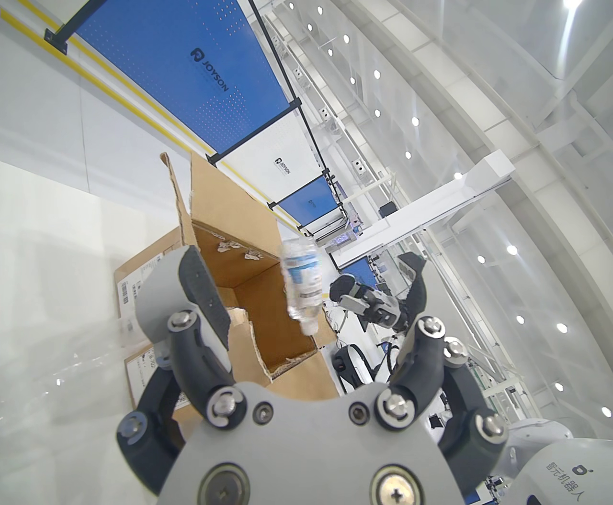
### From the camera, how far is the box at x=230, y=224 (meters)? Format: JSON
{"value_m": 0.40}

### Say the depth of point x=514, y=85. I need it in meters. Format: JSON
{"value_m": 4.33}

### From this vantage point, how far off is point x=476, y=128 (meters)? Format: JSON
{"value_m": 4.93}

